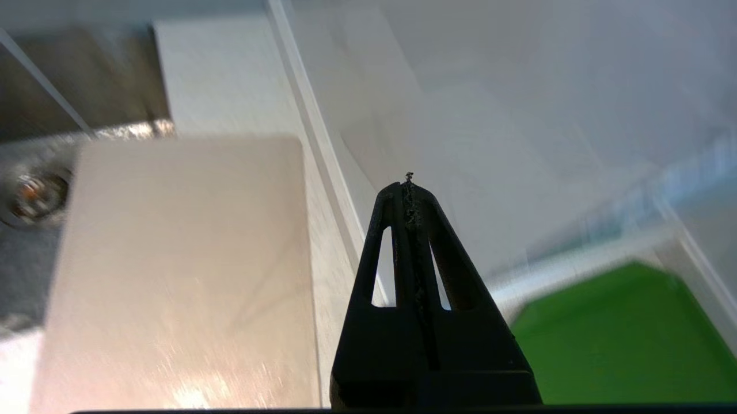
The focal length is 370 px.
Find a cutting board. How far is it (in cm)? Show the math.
Location: (179, 269)
Opposite edges: (54, 278), (309, 271)
Apparent size = sqrt((309 - 54)**2 + (278 - 271)**2) = 255 px
Actual size ~ 25.8 cm
Depth = focal length * actual size / apparent size = 370 * 25.8 / 255 = 37.4 cm
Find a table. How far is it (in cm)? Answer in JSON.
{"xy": [331, 241], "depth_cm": 44.4}
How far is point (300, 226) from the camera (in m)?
0.445
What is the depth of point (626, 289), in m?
0.483
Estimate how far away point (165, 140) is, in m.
0.460
